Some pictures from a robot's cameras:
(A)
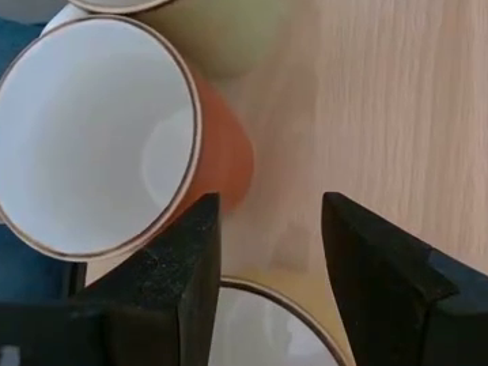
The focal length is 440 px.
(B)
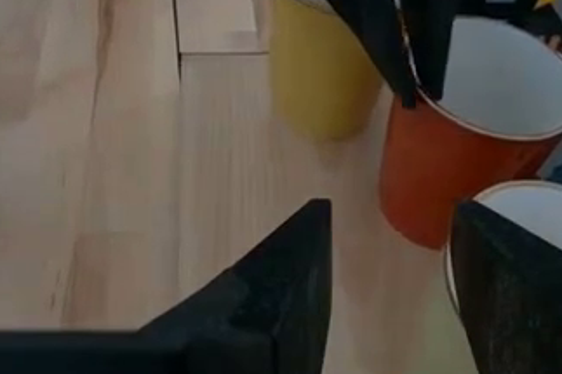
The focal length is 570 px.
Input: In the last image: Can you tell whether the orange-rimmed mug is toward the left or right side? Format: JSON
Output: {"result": "right"}
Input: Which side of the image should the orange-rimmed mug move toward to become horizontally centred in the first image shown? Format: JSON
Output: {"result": "right"}
